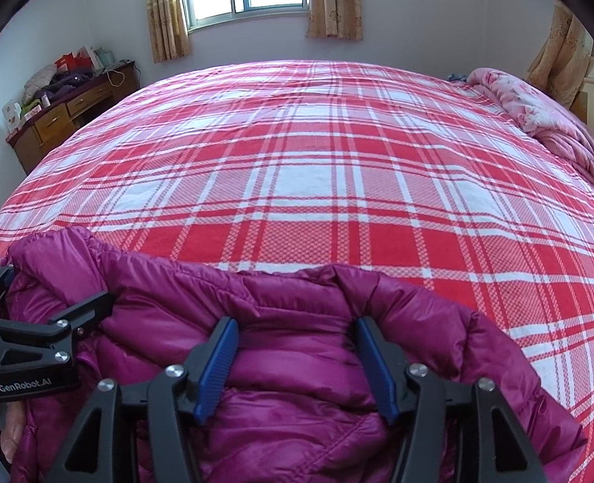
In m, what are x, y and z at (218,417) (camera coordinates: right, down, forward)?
(-0.032, 0.072, 0.080)

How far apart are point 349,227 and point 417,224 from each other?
1.99 inches

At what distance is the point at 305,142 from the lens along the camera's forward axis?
0.783ft

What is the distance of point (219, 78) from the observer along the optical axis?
59.6 centimetres

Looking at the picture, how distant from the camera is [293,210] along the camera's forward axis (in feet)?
0.553

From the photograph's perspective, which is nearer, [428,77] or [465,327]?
[465,327]

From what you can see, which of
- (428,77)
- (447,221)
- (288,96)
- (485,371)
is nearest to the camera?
(485,371)

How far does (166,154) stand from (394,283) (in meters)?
0.271

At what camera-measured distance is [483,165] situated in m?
0.228

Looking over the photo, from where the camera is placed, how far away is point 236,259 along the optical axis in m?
0.142

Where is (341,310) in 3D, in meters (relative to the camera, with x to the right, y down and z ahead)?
(0.021, 0.033, 0.115)

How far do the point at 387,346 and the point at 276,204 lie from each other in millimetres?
120

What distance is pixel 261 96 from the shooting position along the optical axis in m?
0.388

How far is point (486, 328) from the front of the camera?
93 millimetres

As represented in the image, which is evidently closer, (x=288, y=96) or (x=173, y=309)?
(x=173, y=309)

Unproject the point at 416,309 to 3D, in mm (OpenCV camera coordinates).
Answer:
(59, 33, 110)

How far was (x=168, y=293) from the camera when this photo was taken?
116 mm

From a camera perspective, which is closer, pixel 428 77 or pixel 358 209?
pixel 358 209

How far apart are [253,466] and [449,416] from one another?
0.075 meters

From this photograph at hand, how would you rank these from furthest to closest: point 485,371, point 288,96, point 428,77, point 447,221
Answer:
point 428,77 > point 288,96 > point 447,221 > point 485,371

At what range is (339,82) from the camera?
466 mm

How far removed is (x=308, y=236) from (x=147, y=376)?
0.397 feet

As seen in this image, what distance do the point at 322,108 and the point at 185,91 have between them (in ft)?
1.450
